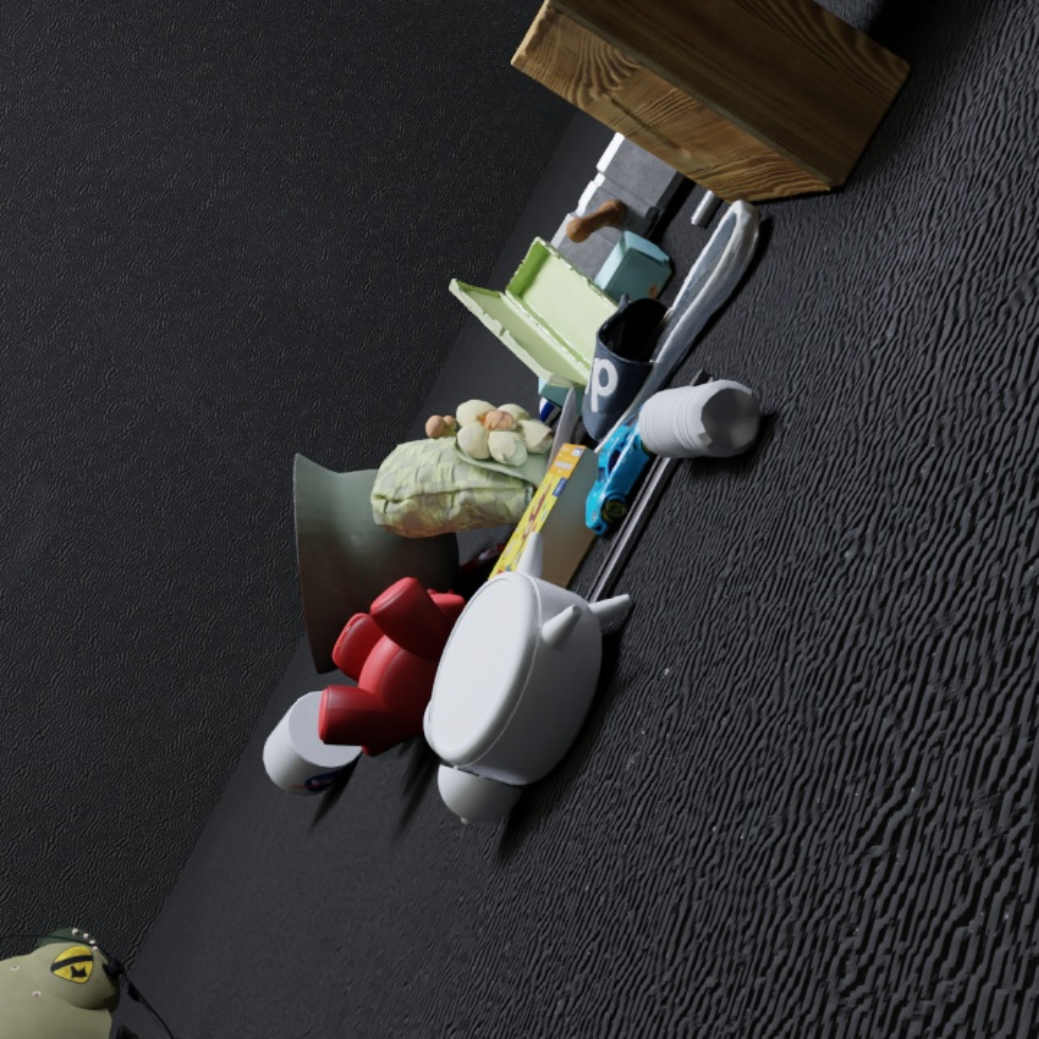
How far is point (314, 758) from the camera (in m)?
1.461
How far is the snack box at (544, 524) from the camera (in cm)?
103.3
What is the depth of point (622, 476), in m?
0.949
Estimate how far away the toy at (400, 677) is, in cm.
117.3
